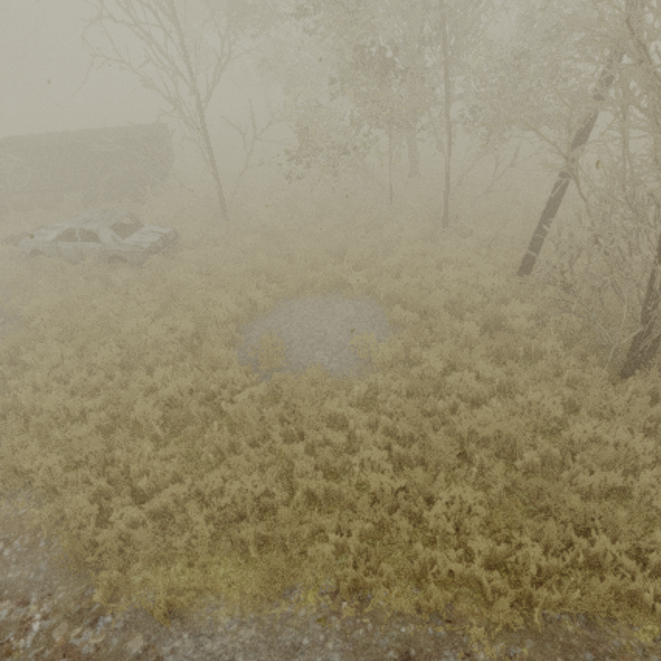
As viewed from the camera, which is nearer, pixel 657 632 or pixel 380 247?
pixel 657 632

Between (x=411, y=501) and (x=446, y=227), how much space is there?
9.36 meters

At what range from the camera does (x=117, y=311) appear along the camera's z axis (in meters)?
11.8

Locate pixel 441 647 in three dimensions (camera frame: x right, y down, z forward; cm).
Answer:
(120, 340, 535)

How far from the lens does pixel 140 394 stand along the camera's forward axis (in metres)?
8.88

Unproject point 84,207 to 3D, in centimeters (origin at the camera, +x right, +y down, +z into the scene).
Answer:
(-899, -456, 1866)

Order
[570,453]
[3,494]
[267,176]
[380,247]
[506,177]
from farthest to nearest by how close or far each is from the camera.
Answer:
[267,176], [506,177], [380,247], [3,494], [570,453]

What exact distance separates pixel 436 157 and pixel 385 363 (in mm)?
14150

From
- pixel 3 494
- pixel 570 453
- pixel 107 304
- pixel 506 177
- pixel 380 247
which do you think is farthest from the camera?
pixel 506 177

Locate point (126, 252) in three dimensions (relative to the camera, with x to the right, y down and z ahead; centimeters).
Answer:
(-559, -218, 1397)

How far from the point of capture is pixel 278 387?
30.2 ft

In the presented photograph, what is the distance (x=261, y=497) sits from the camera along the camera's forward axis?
22.5 feet

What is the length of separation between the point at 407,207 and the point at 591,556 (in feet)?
40.5

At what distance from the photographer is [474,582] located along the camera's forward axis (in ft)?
19.1

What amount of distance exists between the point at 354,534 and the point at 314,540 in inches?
26.0

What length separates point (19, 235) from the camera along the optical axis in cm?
1630

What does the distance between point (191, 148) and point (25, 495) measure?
22.2 meters

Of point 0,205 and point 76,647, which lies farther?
point 0,205

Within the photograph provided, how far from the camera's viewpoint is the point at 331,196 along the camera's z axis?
16.9 metres

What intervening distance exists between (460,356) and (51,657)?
7.04 meters

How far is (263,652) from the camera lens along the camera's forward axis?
5.51 meters

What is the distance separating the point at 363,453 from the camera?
7060mm

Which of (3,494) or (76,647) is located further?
(3,494)
